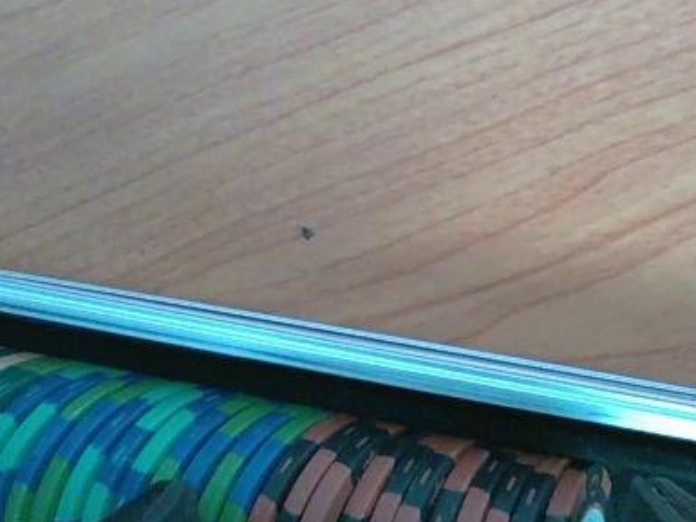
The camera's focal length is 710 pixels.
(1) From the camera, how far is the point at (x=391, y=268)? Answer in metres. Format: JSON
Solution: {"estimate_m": 0.136}
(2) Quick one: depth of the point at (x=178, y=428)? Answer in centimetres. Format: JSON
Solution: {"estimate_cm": 10.6}
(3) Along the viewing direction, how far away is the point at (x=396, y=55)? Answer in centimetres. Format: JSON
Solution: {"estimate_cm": 13.7}
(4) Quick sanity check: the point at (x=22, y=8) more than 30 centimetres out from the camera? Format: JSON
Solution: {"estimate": false}
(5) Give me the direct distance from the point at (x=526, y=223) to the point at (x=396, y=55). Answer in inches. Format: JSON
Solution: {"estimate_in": 1.6}
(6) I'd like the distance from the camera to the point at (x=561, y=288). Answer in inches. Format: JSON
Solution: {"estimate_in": 5.2}
